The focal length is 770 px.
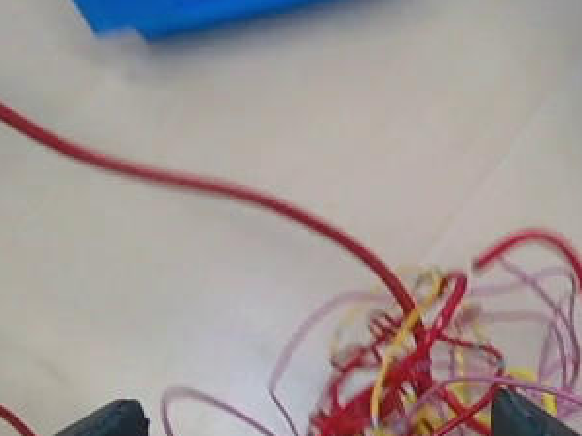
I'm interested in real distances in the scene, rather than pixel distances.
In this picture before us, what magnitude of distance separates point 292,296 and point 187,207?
0.232ft

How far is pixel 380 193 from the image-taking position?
32.8 centimetres

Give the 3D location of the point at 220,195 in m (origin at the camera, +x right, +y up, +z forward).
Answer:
(-0.031, 0.009, 0.349)

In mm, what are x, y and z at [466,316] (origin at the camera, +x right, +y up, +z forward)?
(66, -37, 284)

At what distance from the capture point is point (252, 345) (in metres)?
0.303

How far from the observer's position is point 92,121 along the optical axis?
1.299ft

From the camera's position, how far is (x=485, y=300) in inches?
11.33

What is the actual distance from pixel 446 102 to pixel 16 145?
21.4 centimetres

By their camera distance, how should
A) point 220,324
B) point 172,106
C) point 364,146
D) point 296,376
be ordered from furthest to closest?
point 172,106 > point 364,146 > point 220,324 > point 296,376

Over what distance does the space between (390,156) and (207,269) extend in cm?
9.2

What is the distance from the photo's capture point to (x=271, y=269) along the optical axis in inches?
12.64

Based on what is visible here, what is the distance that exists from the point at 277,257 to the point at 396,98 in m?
0.093

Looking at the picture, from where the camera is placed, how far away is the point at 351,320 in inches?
11.74

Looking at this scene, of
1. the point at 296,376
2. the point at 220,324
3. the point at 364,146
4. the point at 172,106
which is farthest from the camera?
the point at 172,106

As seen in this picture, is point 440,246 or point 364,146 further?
point 364,146

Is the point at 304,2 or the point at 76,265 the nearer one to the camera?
the point at 76,265

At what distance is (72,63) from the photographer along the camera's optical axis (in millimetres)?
424

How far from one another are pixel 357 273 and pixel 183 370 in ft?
0.260

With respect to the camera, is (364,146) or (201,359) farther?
(364,146)

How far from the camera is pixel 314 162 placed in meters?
0.346

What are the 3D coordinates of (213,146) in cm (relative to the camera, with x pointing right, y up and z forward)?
(-3.5, 3.2, 36.7)

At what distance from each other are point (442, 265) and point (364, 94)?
98mm

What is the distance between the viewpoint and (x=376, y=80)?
0.362m
